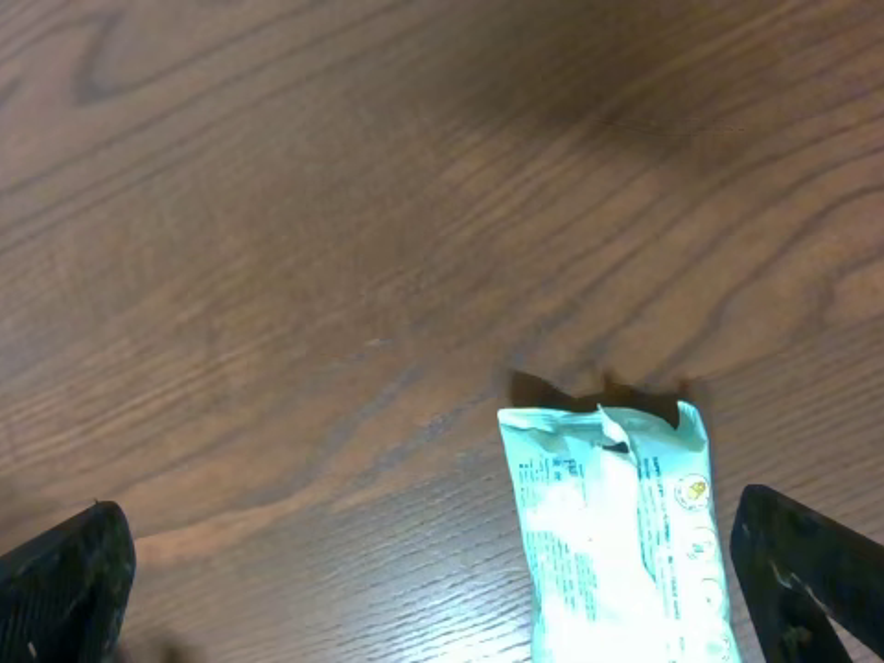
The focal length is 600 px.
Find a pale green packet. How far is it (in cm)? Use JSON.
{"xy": [610, 470], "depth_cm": 21.8}
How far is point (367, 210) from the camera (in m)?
0.275
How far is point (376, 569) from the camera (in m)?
0.269
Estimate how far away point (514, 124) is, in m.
0.258
